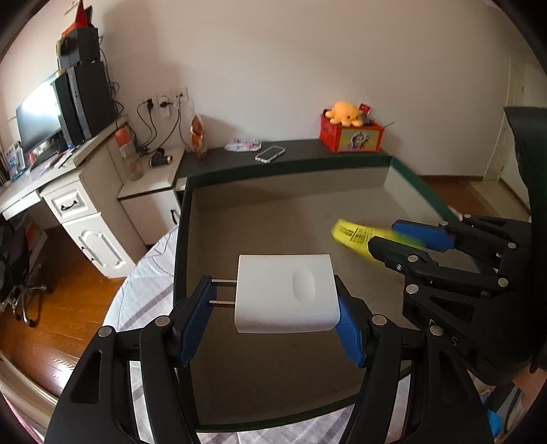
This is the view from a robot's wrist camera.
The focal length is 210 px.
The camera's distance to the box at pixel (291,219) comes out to 238 millimeters.
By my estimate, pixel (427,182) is 1568 millimeters from the camera.
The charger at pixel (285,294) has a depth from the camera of 92 millimeters.
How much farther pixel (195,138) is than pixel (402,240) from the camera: 795 millimeters.
